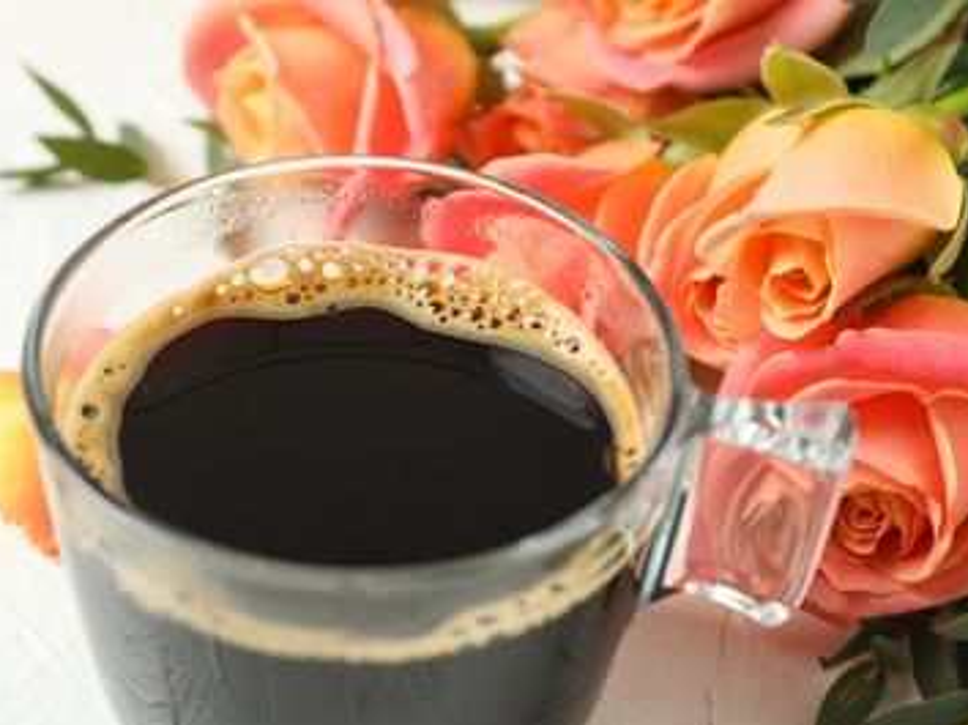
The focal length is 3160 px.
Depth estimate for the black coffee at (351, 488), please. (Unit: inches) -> 16.2 in
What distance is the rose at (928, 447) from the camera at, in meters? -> 0.435 m
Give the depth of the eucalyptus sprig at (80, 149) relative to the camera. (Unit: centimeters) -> 55.2 cm
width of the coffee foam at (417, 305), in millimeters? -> 81 mm
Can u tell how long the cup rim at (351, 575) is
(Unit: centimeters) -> 7.9 cm
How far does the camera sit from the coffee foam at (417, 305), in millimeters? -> 448 mm
